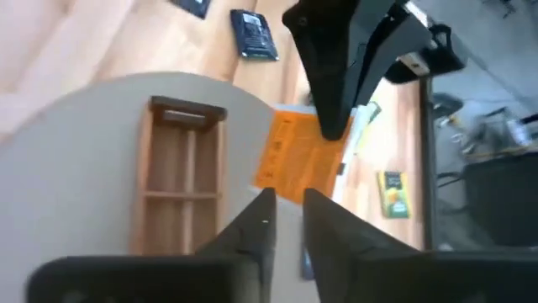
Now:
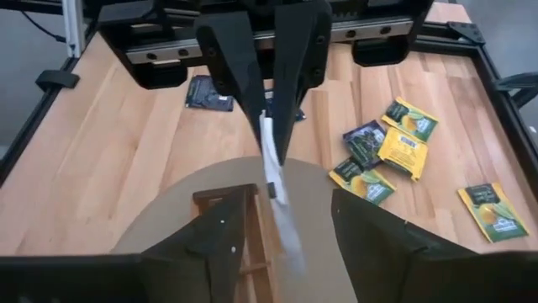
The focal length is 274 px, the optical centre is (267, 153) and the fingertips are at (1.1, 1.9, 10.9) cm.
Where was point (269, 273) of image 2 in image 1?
[218, 206]
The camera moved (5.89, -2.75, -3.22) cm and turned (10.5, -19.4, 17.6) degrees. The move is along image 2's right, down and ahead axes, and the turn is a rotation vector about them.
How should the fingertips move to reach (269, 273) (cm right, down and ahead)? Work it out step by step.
In image 1: (218, 206)
Lens distortion: small
Without the rotation = (218, 206) rotated by (-10.5, 19.4, -17.6) degrees = (338, 260)
Shift in x = 338 - 269 = 69 px
Pixels from centre = 338 - 267 = 71 px
Depth = (focal length × move right - pixels from centre × move ahead) / shift = (274 × 5.89 - 71 × (-3.22)) / 69 = (1613.86 - (-228.62)) / 69 = 1842.48 / 69 = 26.7 cm
Right of the camera = (x - centre x) × depth / focal length = (269 - 267) × 26.7 / 274 = 0.2 cm
Down from the camera = (y - centre y) × depth / focal length = (273 - 153) × 26.7 / 274 = 11.7 cm
From the fingertips = (right, down, depth) - fingertips = (0.2, 11.7, 26.7) - (1.1, 1.9, 10.9) = (-0.9, 9.8, 15.8) cm
Between the fingers? no
